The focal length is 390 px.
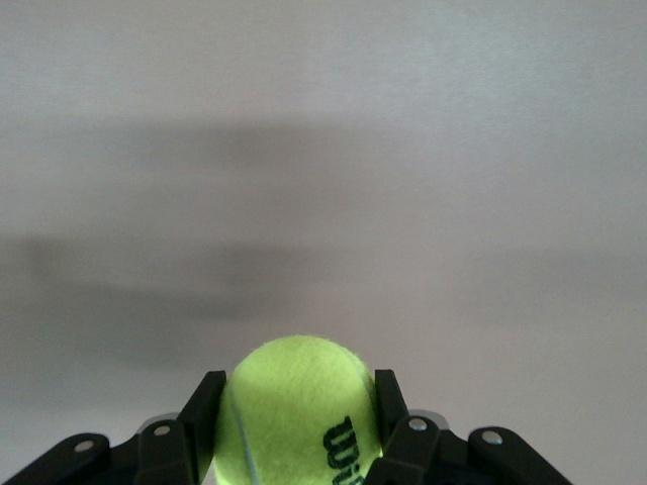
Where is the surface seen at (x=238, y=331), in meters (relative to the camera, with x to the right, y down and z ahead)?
(-0.078, 0.078, 0.347)

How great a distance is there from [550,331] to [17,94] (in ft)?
1.52

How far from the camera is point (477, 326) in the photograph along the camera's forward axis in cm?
33.4

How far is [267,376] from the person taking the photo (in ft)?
0.43

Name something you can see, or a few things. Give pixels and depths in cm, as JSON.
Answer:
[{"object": "ball", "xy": [298, 409], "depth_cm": 12.1}]

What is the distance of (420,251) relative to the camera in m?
0.31

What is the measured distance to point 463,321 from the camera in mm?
333

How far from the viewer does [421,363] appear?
1.144 ft

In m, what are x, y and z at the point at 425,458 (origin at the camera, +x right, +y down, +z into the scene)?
(0.025, 0.054, 0.097)

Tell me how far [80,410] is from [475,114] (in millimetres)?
449

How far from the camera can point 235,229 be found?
31.5cm

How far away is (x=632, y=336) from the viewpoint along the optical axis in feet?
1.08

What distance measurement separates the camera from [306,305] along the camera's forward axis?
0.34m

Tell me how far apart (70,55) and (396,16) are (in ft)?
0.76

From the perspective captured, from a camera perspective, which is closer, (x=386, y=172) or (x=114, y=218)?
(x=386, y=172)

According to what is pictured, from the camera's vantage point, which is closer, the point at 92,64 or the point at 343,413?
the point at 343,413

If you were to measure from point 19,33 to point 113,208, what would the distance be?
134mm

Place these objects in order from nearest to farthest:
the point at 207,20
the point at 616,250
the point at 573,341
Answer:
the point at 207,20, the point at 616,250, the point at 573,341
